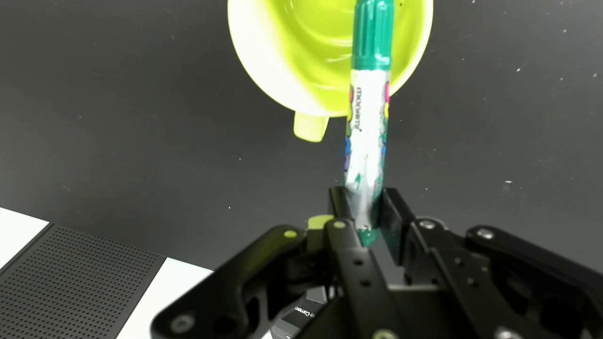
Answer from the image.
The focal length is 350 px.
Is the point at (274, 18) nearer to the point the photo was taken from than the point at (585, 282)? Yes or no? No
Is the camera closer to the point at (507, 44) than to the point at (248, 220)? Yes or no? Yes
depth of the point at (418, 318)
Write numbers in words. Three inches
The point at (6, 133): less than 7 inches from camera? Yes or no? No
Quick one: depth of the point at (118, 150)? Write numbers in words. Fourteen inches
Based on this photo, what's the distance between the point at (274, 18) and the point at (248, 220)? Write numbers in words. Ten inches
